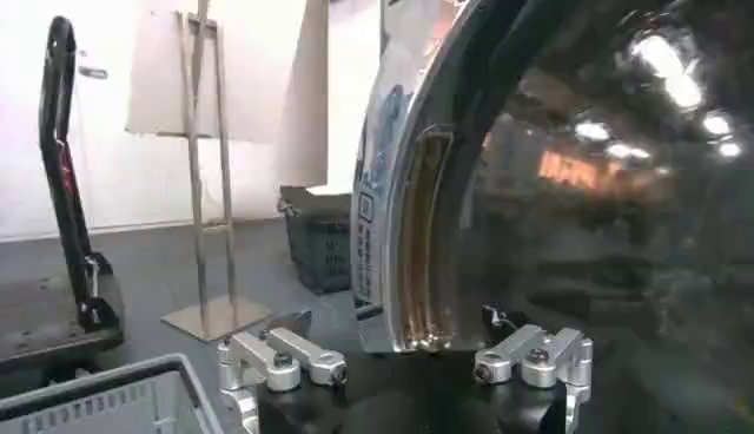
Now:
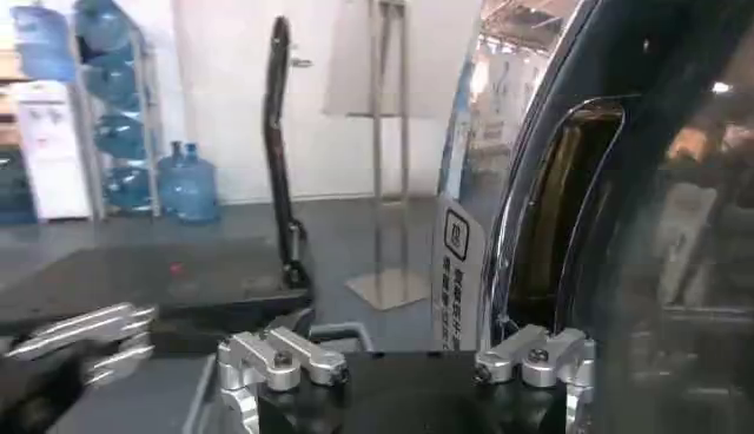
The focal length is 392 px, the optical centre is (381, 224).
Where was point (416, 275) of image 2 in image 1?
[247, 300]
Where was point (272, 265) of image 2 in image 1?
[60, 310]
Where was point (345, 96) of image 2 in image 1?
[153, 112]
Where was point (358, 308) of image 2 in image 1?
[180, 341]
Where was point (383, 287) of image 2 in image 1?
[209, 316]
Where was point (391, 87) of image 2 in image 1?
[206, 107]
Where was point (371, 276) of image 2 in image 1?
[196, 307]
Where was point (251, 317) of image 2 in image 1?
[31, 376]
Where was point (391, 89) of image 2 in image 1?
[206, 108]
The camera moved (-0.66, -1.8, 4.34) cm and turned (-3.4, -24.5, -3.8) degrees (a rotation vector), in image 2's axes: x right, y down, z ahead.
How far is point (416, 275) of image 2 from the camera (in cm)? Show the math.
In image 1: (247, 300)
Lens distortion: small
Without the rotation = (247, 300) rotated by (3.4, 24.5, 3.8) degrees = (416, 269)
Disparity in y = 269 - 275 = -6 px, too small to triangulate
Estimated depth ≈ 159.0 cm
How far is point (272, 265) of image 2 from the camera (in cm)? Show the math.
In image 1: (60, 310)
Lens distortion: small
Without the rotation = (60, 310) rotated by (3.4, 24.5, 3.8) degrees = (276, 259)
Disparity in y = 259 - 265 = -6 px, too small to triangulate
Estimated depth ≈ 117.8 cm
